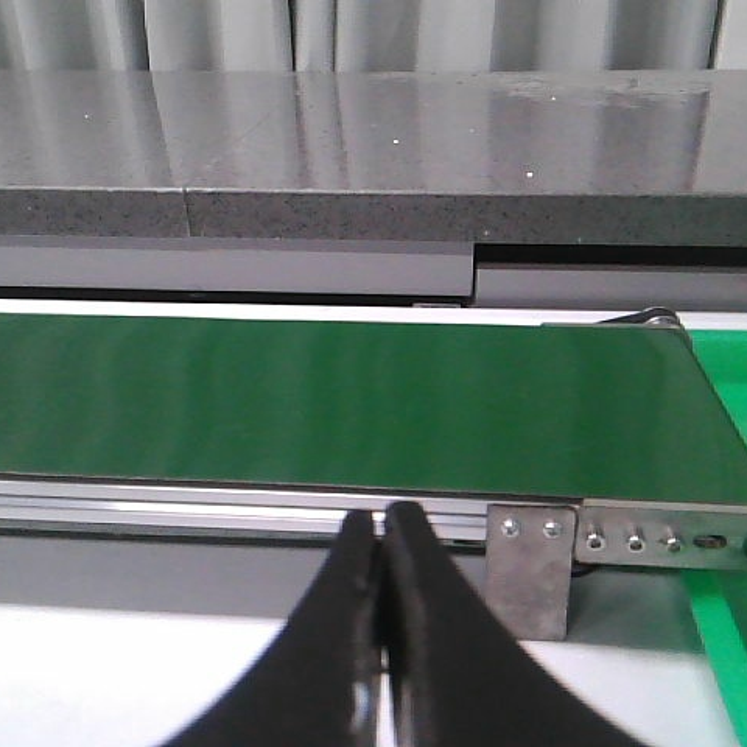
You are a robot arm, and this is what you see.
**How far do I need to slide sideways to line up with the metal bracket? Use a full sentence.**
For the fingers to line up with the metal bracket, the hand should shift 5.5 centimeters to the right.

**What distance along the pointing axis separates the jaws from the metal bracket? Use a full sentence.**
The forward offset of the metal bracket from the gripper's fingertips along the gripper's axis is 15.6 centimeters.

